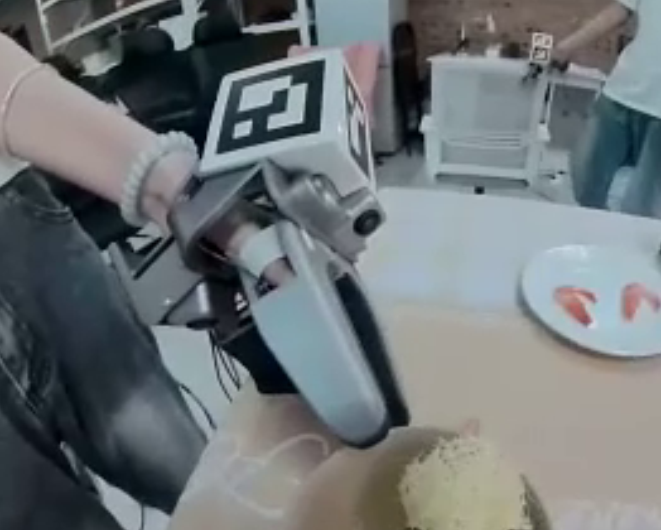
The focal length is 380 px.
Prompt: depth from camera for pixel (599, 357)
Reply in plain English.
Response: About 23.2 centimeters.

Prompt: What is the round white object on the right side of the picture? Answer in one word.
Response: Plate

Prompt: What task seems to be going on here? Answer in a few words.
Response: Handling items on a table with a hand-held gripper

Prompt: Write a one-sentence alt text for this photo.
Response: A person wearing a beaded bracelet holds a gripper device with a black-and-white marker cube over a table.

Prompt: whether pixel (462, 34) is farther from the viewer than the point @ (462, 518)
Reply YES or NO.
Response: YES.

